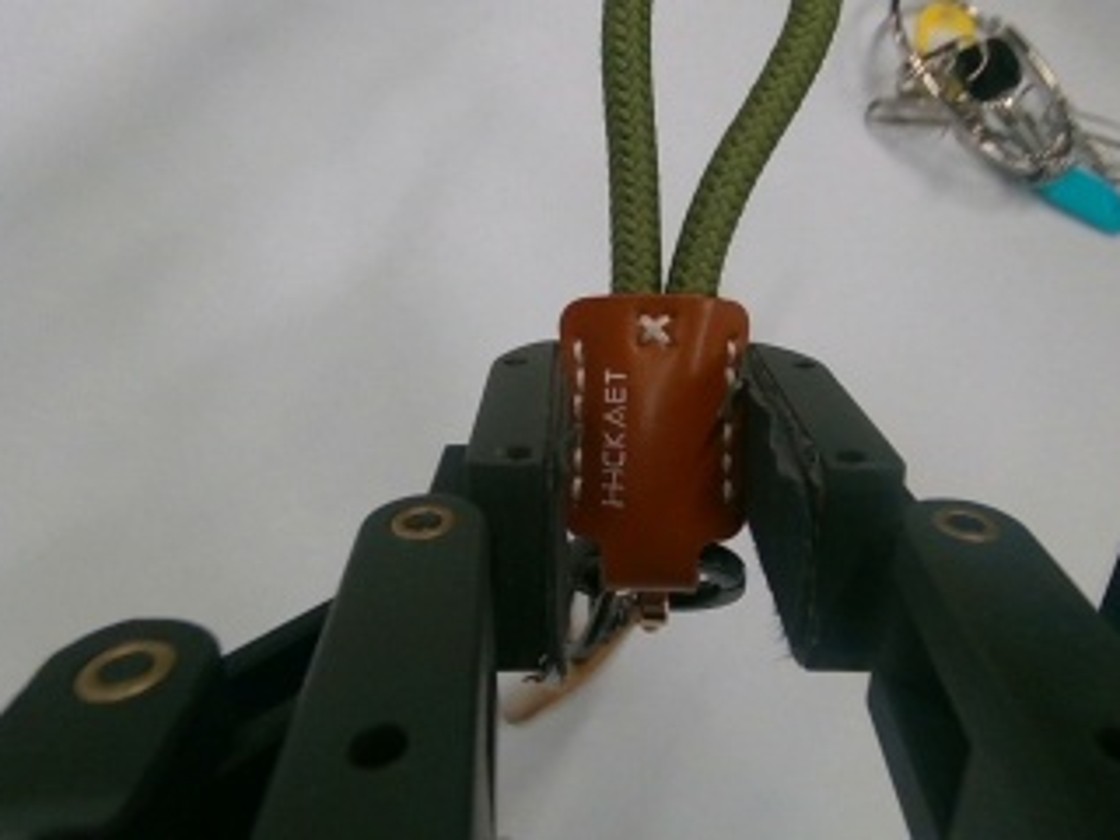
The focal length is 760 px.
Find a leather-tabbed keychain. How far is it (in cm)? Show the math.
Location: (649, 344)
Edges: (654, 295), (654, 593)
Size in pixels = 593 - 295 = 298 px
Real size ≈ 3.7 cm
Depth = focal length * real size / size in pixels = 760 * 3.7 / 298 = 9.4 cm
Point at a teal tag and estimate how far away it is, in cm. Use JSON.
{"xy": [1083, 194], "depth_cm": 28.3}
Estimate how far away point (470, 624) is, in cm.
6.1
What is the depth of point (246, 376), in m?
0.182
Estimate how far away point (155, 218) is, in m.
0.187
